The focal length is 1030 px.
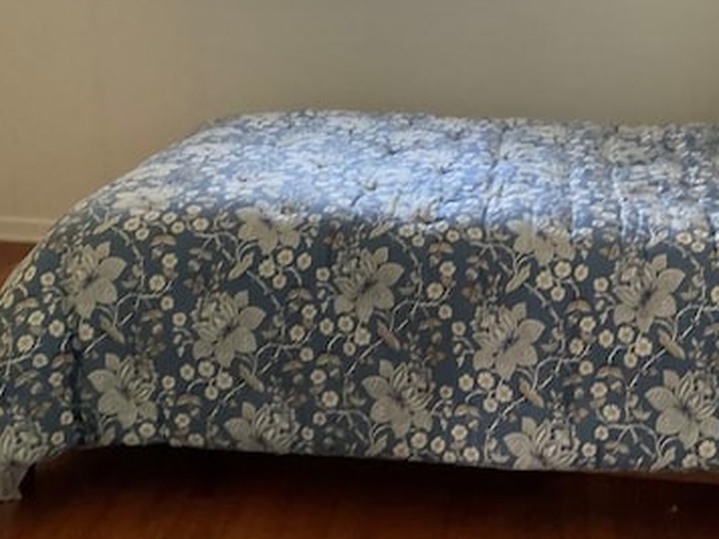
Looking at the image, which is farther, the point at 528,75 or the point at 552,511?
the point at 528,75

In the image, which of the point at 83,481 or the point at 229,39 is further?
the point at 229,39

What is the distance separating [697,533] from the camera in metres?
2.09

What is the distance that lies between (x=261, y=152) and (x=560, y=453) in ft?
3.51

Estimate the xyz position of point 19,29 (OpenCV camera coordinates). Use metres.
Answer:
(-1.19, -0.84, 3.66)

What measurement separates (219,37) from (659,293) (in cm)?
211

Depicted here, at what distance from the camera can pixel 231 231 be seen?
6.85 ft

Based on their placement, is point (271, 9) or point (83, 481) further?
point (271, 9)

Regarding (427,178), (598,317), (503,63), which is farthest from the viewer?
(503,63)

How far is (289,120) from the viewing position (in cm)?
299

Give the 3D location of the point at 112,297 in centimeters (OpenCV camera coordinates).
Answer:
(-49, 5, 209)

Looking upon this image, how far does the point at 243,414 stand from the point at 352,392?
0.74 feet

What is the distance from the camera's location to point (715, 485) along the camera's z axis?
2.19 m

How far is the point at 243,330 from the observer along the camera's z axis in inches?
81.9

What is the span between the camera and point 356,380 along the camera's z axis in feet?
6.78

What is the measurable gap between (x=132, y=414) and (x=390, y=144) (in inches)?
39.9

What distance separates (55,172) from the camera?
12.5ft

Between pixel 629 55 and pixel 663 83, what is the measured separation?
0.15 metres

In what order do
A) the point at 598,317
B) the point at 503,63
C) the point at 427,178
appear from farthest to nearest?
the point at 503,63 > the point at 427,178 > the point at 598,317

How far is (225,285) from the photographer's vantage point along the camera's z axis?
6.82 ft

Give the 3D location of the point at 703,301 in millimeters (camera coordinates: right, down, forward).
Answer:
(654, 62, 1923)

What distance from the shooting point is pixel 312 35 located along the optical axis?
351 centimetres

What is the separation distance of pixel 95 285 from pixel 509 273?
816 mm
